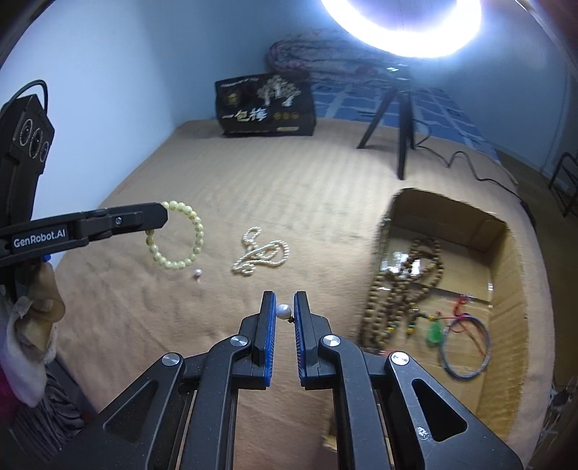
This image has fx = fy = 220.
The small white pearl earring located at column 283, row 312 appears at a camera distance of 11.8 cm.
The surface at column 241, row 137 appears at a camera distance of 49.9 cm.
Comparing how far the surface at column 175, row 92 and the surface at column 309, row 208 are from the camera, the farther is the surface at column 175, row 92.
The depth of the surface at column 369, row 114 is 56.2 cm.
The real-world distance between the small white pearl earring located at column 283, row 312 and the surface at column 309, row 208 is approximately 21.4 cm.
